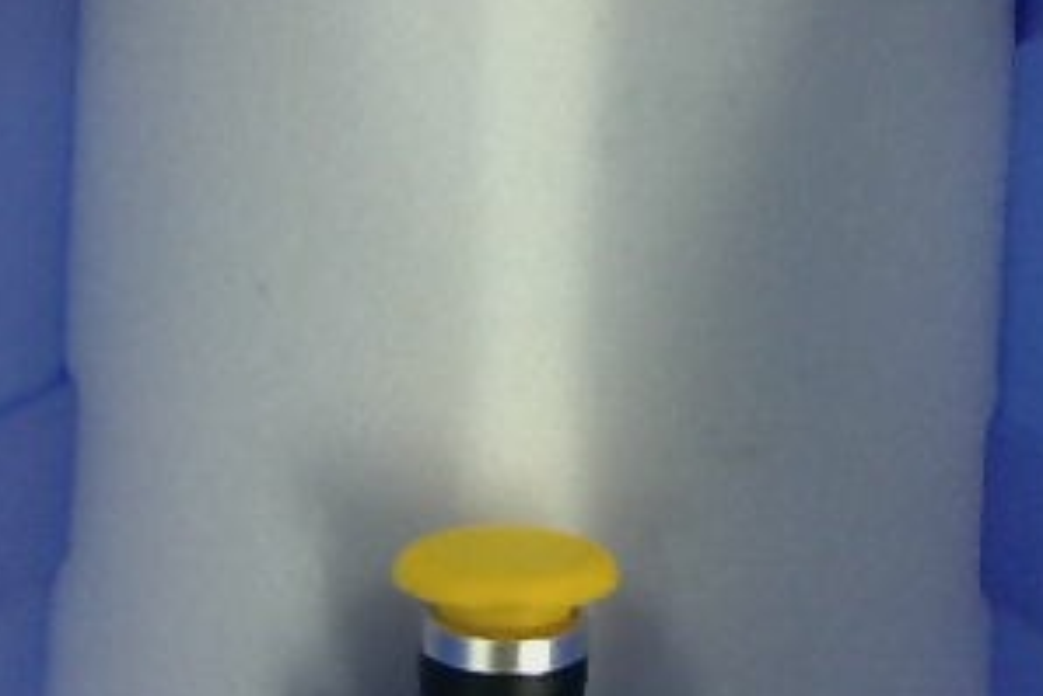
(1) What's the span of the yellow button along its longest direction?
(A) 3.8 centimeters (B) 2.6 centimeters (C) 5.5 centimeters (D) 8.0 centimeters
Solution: A
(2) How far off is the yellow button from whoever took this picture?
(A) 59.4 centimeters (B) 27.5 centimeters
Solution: B
